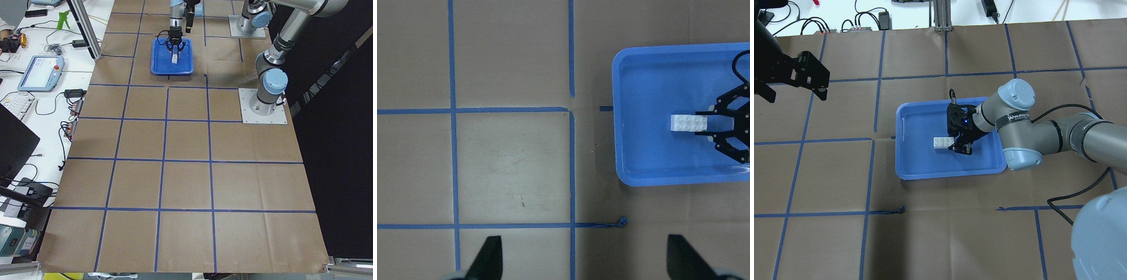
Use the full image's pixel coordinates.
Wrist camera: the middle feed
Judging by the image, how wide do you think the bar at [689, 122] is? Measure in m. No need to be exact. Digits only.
0.03
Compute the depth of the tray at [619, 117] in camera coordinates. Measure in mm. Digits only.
518
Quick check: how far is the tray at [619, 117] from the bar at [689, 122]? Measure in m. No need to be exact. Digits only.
0.14
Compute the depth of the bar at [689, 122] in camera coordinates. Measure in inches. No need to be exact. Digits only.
21
